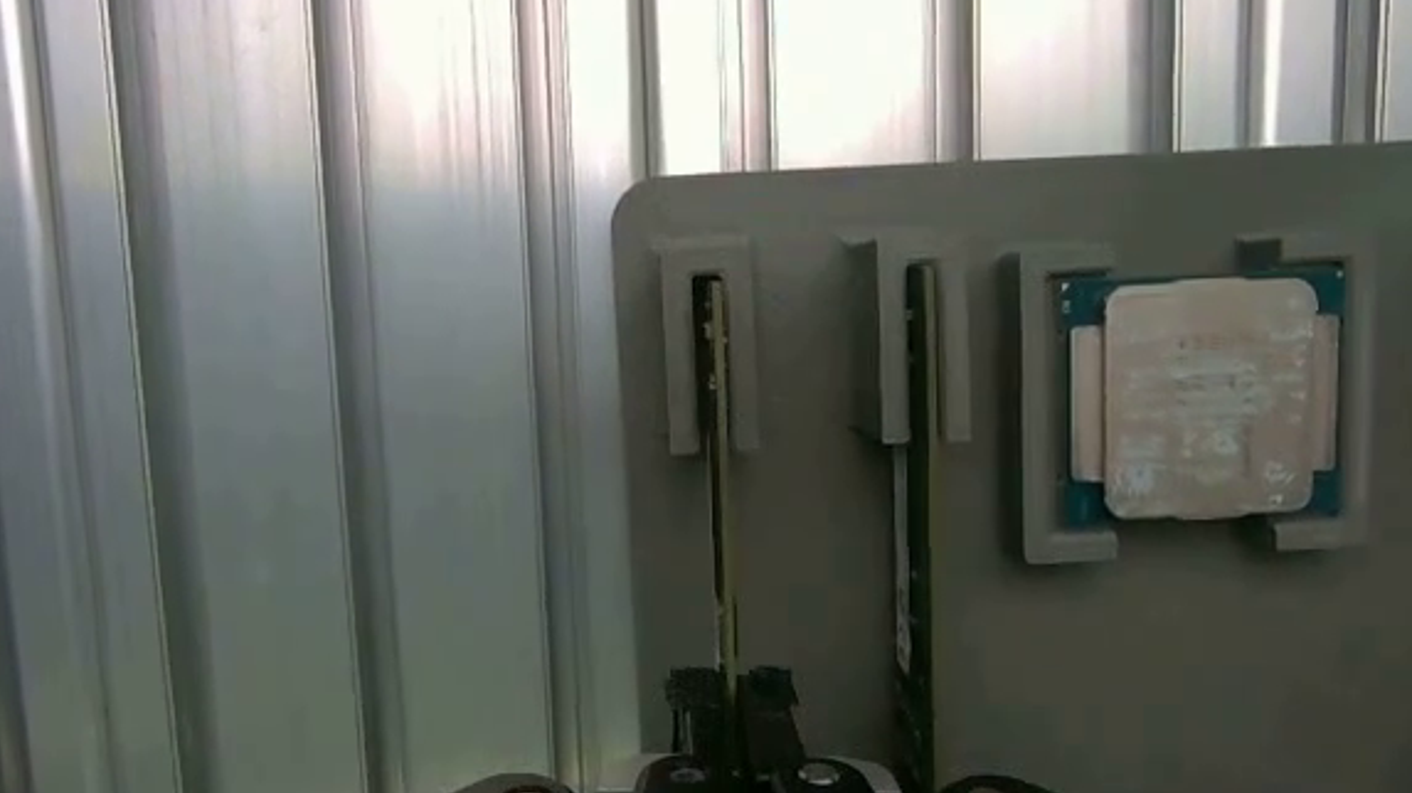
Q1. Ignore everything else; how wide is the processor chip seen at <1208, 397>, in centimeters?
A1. 3.8

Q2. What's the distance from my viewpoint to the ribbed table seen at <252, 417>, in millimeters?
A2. 195

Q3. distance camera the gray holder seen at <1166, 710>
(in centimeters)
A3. 19.2

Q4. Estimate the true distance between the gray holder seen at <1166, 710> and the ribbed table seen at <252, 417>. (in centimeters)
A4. 19.2

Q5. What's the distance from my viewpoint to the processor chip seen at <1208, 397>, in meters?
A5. 0.173

